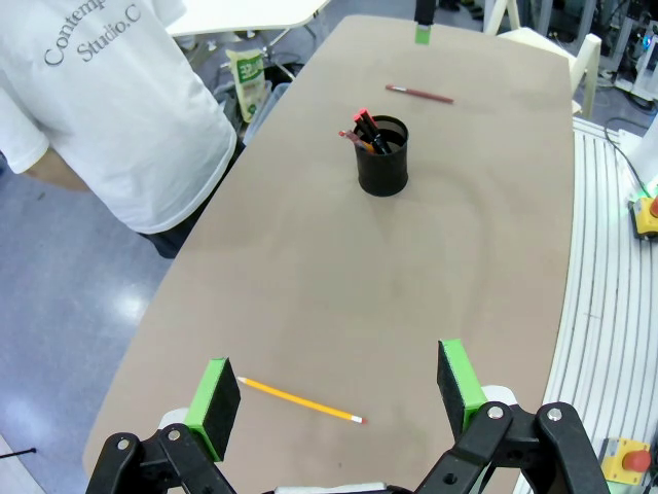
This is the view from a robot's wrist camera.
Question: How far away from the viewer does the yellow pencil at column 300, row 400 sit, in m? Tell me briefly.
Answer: It's 0.461 metres away.

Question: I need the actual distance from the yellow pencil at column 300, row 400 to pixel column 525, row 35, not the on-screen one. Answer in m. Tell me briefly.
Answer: Around 1.399 metres.

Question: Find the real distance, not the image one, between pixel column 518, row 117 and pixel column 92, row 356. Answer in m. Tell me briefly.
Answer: roughly 2.025 metres

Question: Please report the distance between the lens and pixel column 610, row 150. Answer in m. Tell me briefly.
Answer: Looks like 0.716 metres.

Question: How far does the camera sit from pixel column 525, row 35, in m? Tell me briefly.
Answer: Roughly 1.081 metres.

